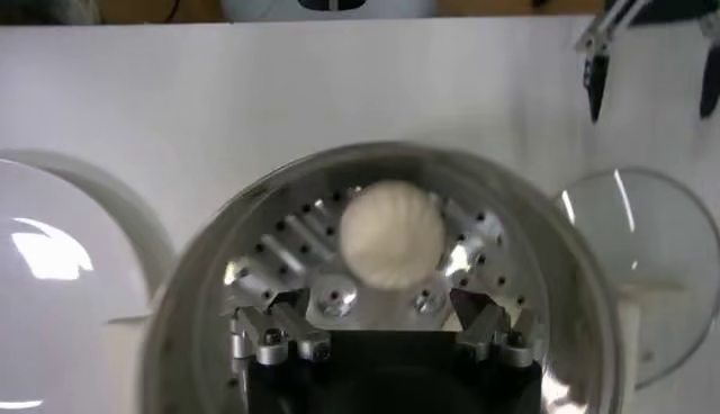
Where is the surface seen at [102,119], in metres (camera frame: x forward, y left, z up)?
(0.396, 0.284, 0.096)

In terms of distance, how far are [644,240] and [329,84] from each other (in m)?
0.444

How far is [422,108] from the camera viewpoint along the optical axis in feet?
1.408

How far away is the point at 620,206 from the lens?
0.464 meters

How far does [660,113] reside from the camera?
1.507 feet

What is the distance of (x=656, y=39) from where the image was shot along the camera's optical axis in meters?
0.451

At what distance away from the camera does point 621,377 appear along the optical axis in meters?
0.243

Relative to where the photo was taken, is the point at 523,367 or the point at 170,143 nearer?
the point at 523,367

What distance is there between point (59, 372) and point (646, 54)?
791 millimetres

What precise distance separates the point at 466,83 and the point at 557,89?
11.5 cm

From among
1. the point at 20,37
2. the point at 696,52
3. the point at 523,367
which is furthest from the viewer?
the point at 696,52

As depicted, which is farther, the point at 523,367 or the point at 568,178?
the point at 568,178

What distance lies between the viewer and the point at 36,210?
391 mm

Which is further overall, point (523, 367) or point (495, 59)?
point (495, 59)

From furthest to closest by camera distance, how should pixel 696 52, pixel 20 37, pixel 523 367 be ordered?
pixel 696 52 → pixel 20 37 → pixel 523 367

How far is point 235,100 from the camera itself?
408 millimetres

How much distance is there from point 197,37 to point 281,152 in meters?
0.152

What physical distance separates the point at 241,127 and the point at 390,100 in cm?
17.2

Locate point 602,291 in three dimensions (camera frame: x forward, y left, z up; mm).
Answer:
(238, -155, -54)

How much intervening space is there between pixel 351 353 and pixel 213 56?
37.5cm

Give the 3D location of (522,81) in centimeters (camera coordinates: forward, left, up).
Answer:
(43.8, -19.0, 15.2)

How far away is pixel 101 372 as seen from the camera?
0.418 metres

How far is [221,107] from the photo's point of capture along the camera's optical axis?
16.03 inches
